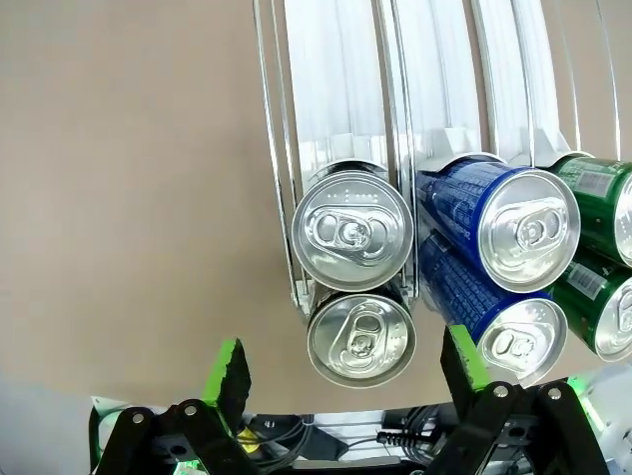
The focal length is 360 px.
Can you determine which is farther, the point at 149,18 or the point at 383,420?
the point at 383,420

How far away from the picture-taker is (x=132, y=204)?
28.3cm

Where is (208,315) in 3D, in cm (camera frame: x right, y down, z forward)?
(-9.5, 6.9, 30.4)

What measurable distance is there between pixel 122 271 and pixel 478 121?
329 mm

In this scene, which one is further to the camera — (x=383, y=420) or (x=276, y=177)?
(x=383, y=420)

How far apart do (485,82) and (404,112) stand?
0.233ft

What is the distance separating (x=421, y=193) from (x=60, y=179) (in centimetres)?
31.9

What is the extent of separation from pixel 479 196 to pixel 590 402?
58.3 centimetres

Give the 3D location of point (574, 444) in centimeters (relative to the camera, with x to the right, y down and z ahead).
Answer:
(6.8, 5.4, 6.6)

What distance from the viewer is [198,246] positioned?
0.288 metres

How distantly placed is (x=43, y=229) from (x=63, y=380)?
19.7 centimetres

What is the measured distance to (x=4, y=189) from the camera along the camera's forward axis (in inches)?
11.35

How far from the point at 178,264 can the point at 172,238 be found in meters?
0.023

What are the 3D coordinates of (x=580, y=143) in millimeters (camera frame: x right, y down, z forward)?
(227, -81, 244)

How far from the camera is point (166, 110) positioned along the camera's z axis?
261mm

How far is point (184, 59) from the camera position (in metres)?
0.249

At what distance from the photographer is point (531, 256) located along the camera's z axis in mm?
127

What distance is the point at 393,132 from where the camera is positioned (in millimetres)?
249

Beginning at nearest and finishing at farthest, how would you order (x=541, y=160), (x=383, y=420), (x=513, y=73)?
(x=541, y=160) → (x=513, y=73) → (x=383, y=420)

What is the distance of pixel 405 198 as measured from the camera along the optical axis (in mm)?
260

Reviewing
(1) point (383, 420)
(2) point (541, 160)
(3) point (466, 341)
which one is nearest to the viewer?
(3) point (466, 341)

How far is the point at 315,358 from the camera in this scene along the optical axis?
0.544 ft

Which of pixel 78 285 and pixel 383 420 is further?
pixel 383 420
